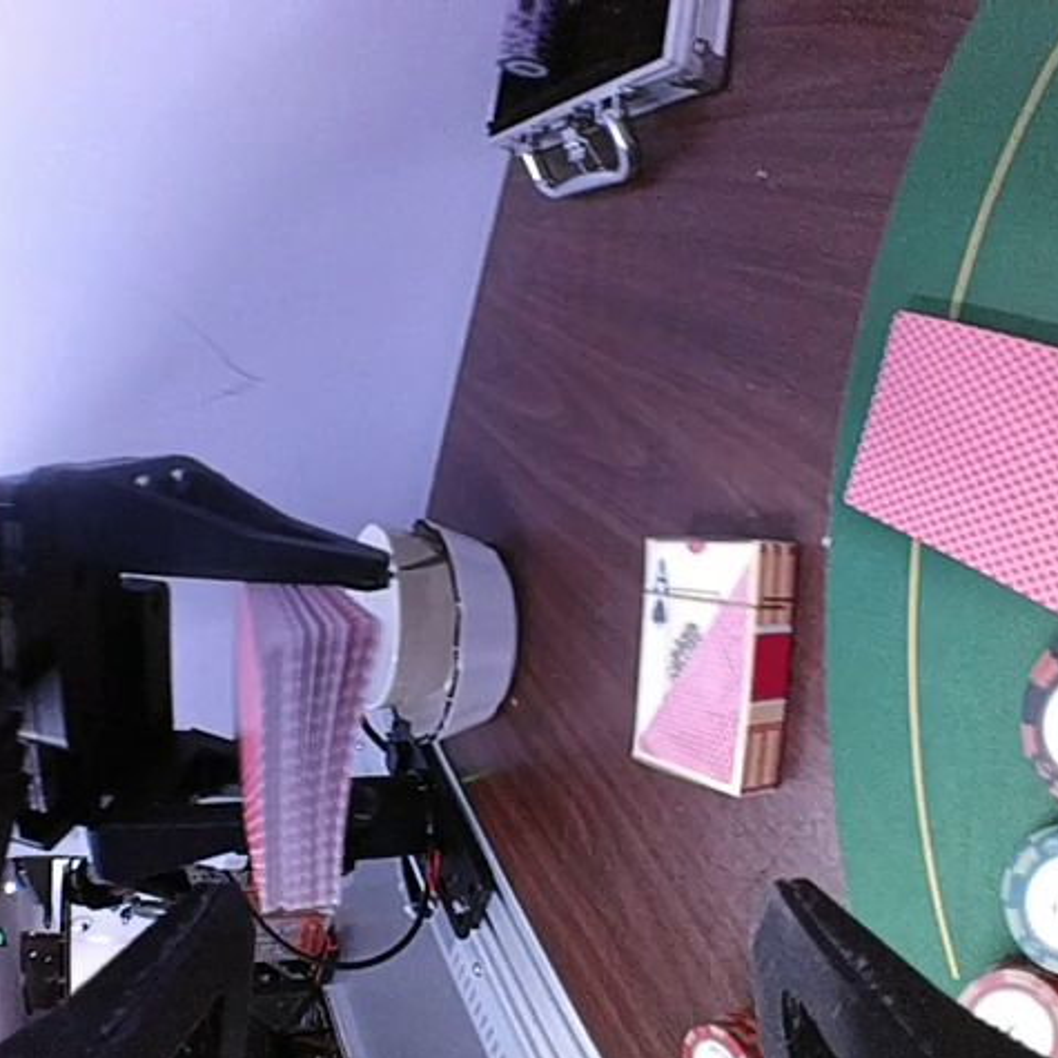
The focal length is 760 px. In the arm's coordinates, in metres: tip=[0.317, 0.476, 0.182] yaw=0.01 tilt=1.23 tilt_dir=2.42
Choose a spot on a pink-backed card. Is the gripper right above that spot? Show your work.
Pink-backed card: at (1001, 444)
Spot straight below the gripper: (1045, 790)
Gap right in the picture ≈ 0.007 m, after correcting for the viewing angle (in raw pixels, the point is left of the landing spot)
Gap up in the picture ≈ 0.093 m
Picture right, in the arm's axes = (cos(yaw), sin(yaw)) = (cos(0.01), sin(0.01)) = (1.000, 0.010)
Picture up, in the arm's axes = (-sin(yaw), cos(yaw)) = (-0.010, 1.000)
Move = gap right × picture right + gap up × picture up = 0.007 × (1.000, 0.010) + 0.093 × (-0.010, 1.000) = (0.006, 0.093) m
Target = tip + move = (0.317, 0.476) + (0.006, 0.093) = (0.323, 0.569) m
Distance to move = √(0.006² + 0.093²) = 0.093 m
Lined up (within 0.02 m)? 0.093 ≥ 0.02, so no
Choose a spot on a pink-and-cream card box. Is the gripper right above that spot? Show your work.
Pink-and-cream card box: at (718, 600)
Spot straight below the gripper: (1045, 790)
Gap right in the picture ≈ -0.109 m
Gap up in the picture ≈ 0.072 m
Picture right, in the arm's axes = (cos(yaw), sin(yaw)) = (cos(0.01), sin(0.01)) = (1.000, 0.010)
Picture up, in the arm's axes = (-sin(yaw), cos(yaw)) = (-0.010, 1.000)
Move = gap right × picture right + gap up × picture up = -0.109 × (1.000, 0.010) + 0.072 × (-0.010, 1.000) = (-0.110, 0.071) m
Target = tip + move = (0.317, 0.476) + (-0.110, 0.071) = (0.207, 0.547) m
Distance to move = √((-0.110)² + 0.071²) = 0.131 m
Lined up (within 0.02 m)? 0.131 ≥ 0.02, so no
